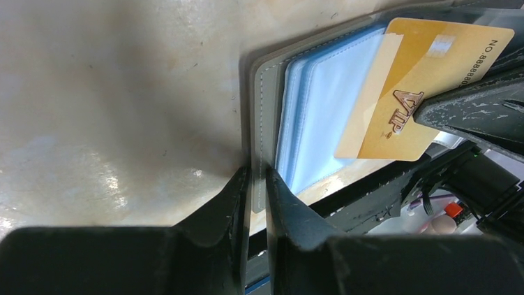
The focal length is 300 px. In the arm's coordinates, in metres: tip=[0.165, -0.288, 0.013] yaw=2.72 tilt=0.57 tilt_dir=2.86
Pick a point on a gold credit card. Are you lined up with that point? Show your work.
Gold credit card: pixel (448, 52)
Spot straight below the gripper: (255, 176)
Offset right in the image ≈ 0.087 m
Offset up in the image ≈ 0.052 m
Image right, in the arm's axes = (cos(yaw), sin(yaw)) = (cos(2.72), sin(2.72)) = (-0.912, 0.409)
Image up, in the arm's axes = (-sin(yaw), cos(yaw)) = (-0.409, -0.912)
Move = offset right × image right + offset up × image up = 0.087 × (-0.912, 0.409) + 0.052 × (-0.409, -0.912) = (-0.101, -0.012) m
Goal = tip + move = (0.165, -0.288) + (-0.101, -0.012) = (0.064, -0.300) m
Distance to move = √((-0.101)² + (-0.012)²) = 0.102 m
Lined up (within 0.02 m)? 0.102 ≥ 0.02, so no
